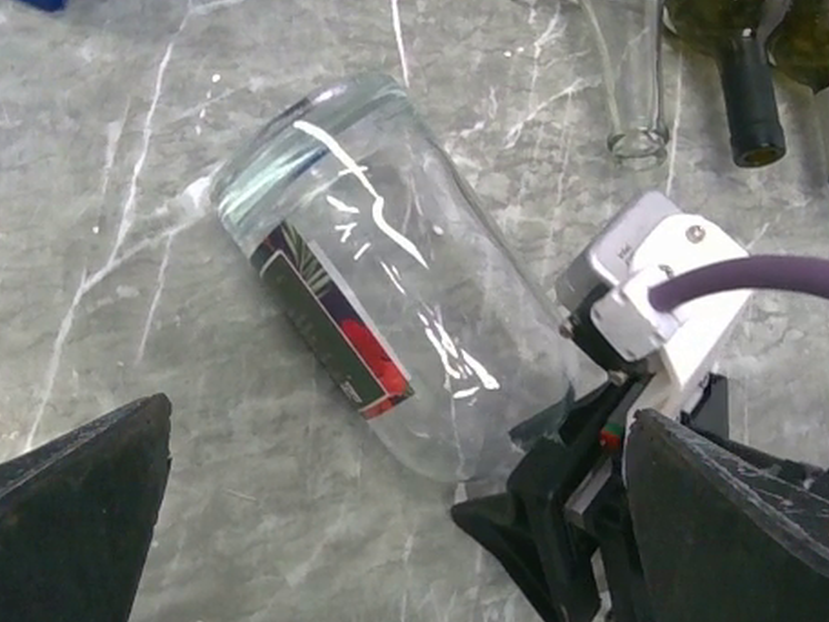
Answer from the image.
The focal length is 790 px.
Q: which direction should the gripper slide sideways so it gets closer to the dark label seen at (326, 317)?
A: Left.
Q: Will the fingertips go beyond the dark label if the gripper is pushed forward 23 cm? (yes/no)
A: Yes.
